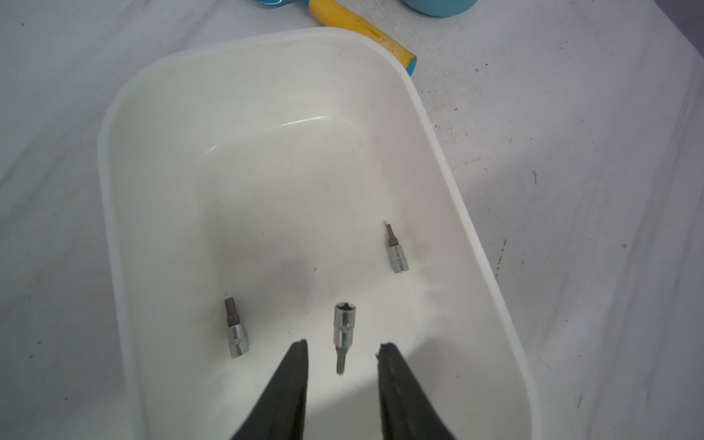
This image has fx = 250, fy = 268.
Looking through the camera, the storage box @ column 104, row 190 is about 11 cm away.
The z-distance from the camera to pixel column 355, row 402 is 16 cm.
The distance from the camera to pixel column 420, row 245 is 17 cm.
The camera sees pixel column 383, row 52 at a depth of 15 cm.
